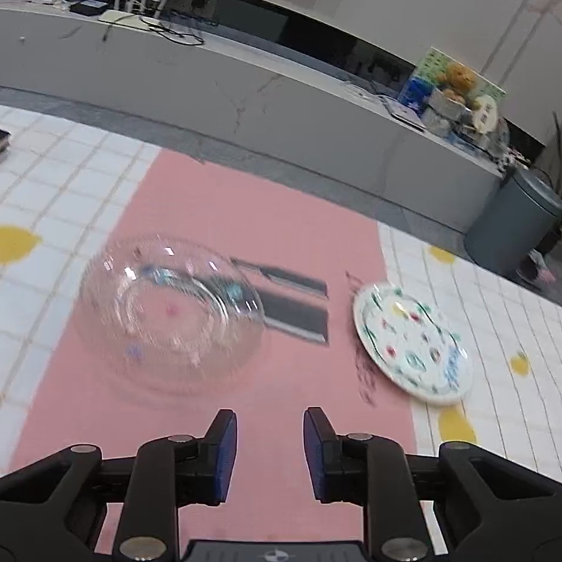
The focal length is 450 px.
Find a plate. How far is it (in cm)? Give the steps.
Location: (407, 335)
Edges: (363, 287), (461, 398)
Span in pixels = sqrt((461 - 363)**2 + (398 - 287)**2) = 148 px
Actual span ~ 14.9 cm
Depth = focal length * actual span / span in pixels = 450 * 14.9 / 148 = 45.3 cm
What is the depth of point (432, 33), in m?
1.364
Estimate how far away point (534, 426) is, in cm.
43.3
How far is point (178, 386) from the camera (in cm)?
30.9
